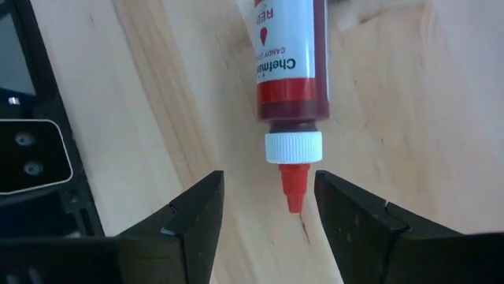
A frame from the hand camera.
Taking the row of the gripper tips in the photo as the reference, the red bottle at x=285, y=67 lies above it.
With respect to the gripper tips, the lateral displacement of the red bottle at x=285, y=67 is 0.4cm right.
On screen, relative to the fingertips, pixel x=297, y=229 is lower.
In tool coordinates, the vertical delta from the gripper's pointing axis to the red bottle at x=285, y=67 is 4.7cm up.
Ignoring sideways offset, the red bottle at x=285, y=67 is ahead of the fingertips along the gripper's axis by 1.8cm.
